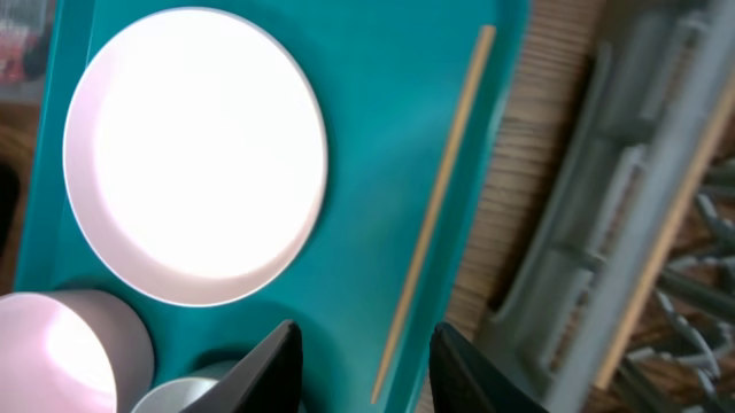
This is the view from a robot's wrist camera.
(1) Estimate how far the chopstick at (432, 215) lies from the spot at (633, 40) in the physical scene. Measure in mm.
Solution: 126 mm.
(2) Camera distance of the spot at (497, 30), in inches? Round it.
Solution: 8 in.
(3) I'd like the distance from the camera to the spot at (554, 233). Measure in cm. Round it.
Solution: 17 cm.
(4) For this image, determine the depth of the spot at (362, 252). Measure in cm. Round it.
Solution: 24 cm.
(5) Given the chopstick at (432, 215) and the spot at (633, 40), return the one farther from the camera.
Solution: The chopstick at (432, 215).
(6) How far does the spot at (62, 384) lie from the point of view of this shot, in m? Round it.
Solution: 0.28 m.
